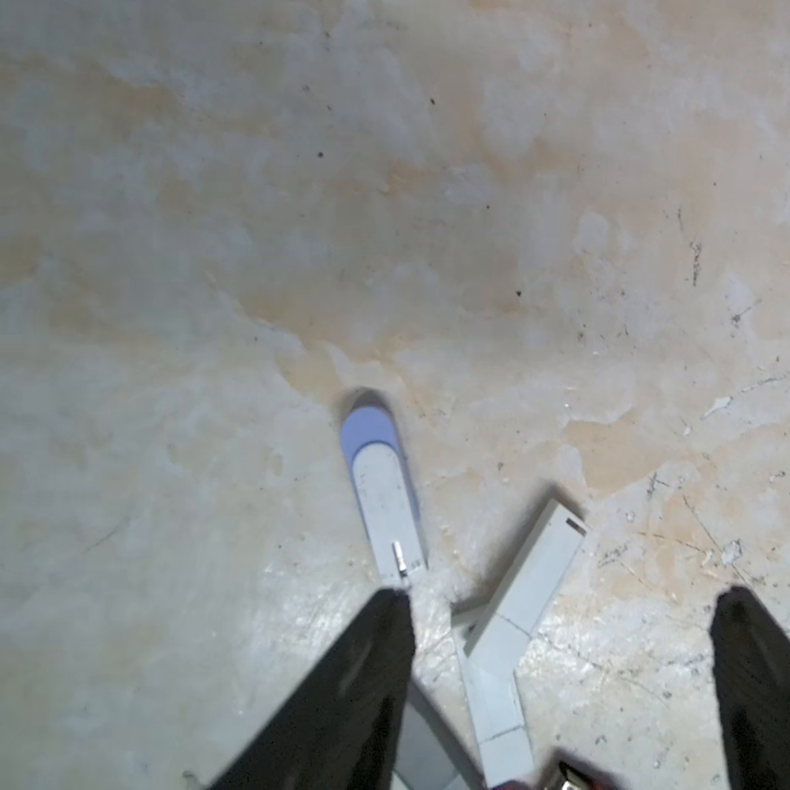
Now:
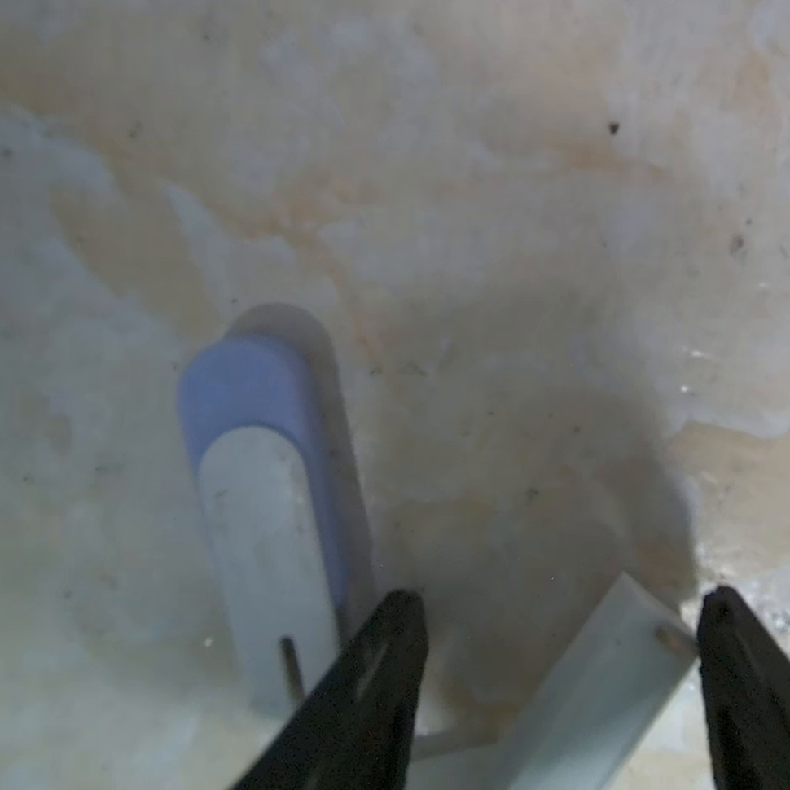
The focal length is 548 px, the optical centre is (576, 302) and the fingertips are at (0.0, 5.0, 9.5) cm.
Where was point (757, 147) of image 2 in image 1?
[583, 293]
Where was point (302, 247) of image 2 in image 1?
[386, 363]
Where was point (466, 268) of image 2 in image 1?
[459, 363]
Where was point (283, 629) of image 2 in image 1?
[393, 539]
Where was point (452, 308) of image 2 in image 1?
[454, 382]
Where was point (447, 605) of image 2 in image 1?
[464, 528]
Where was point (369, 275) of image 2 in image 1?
[416, 372]
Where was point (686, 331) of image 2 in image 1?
[563, 378]
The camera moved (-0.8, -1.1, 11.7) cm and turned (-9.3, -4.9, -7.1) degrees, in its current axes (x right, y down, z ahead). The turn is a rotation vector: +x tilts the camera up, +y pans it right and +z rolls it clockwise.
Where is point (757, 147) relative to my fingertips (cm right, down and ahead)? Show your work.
In image 1: (583, 293)
Lens distortion: small
With the camera's turn undone = (583, 293) rotated by (9.3, 4.9, 7.1) degrees = (637, 207)
Parallax in x = 637 − 757 = -120 px
Pixels from centre = 637 − 576 = 61 px
Depth = (focal length × move right − pixels from centre × move ahead) / parallax = (548 × (-0.8) − 61 × 11.7) / (-120) = (-438.4 − 713.7) / (-120) = -1152.1 / (-120) = 9.6 cm
Right of the camera = (x − centre x) × depth / focal length = (757 − 576) × 9.6 / 548 = 3.2 cm
Down from the camera = (y − centre y) × depth / focal length = (147 − 302) × 9.6 / 548 = -2.7 cm
Offset = (right, down, depth) − fingertips = (3.2, -2.7, 9.6) − (0.0, 5.0, 9.5) = (3.2, -7.7, 0.1) cm
If I closed now, would that point be between the fingertips? no
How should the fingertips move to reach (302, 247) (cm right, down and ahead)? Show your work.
In image 1: (386, 363)
Lens distortion: small
With the camera's turn undone = (386, 363) rotated by (9.3, 4.9, 7.1) degrees = (437, 253)
Parallax in x = 437 − 302 = 135 px
Pixels from centre = 437 − 576 = -139 px
Depth = (focal length × move right − pixels from centre × move ahead) / parallax = (548 × (-0.8) − (-139) × 11.7) / 135 = (-438.4 − (-1626.3)) / 135 = 1187.9 / 135 = 8.8 cm
Right of the camera = (x − centre x) × depth / focal length = (302 − 576) × 8.8 / 548 = -4.4 cm
Down from the camera = (y − centre y) × depth / focal length = (247 − 302) × 8.8 / 548 = -0.9 cm
Offset = (right, down, depth) − fingertips = (-4.4, -0.9, 8.8) − (0.0, 5.0, 9.5) = (-4.4, -5.9, -0.7) cm
If I closed now, would that point be between the fingertips? no
